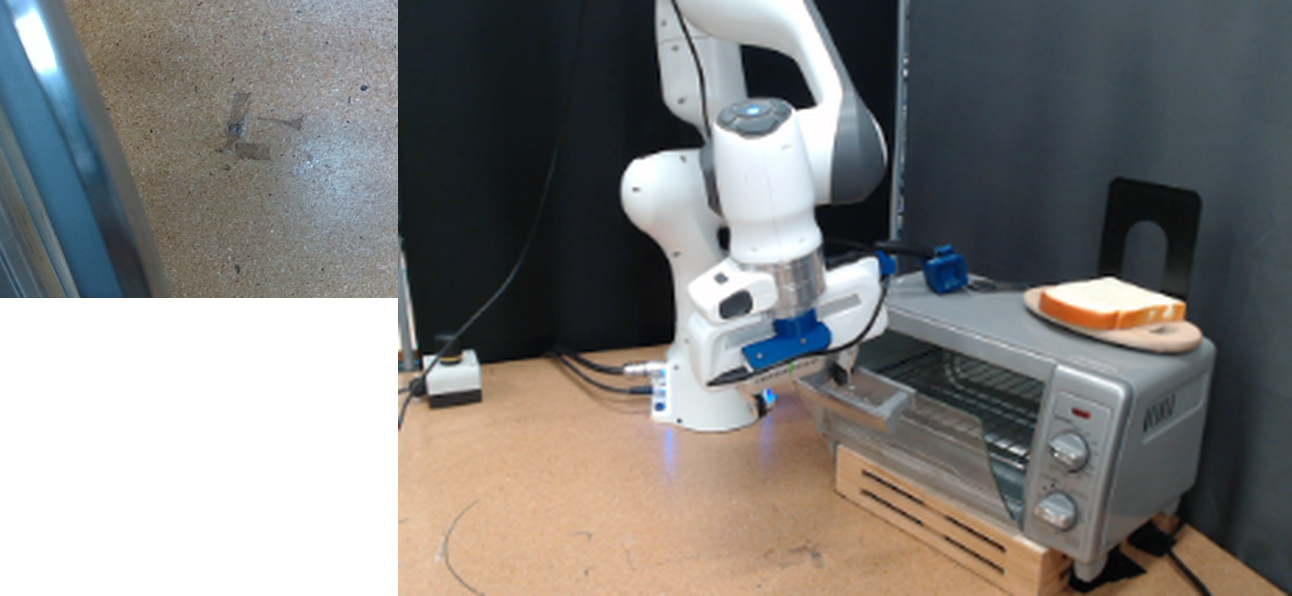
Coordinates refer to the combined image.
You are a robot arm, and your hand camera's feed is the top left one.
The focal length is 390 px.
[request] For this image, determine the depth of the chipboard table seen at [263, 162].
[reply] 260 millimetres.
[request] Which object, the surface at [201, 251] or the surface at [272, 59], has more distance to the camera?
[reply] The surface at [201, 251].
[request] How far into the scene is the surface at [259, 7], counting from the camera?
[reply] 237 millimetres.
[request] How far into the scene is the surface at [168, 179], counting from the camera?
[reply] 279 millimetres.
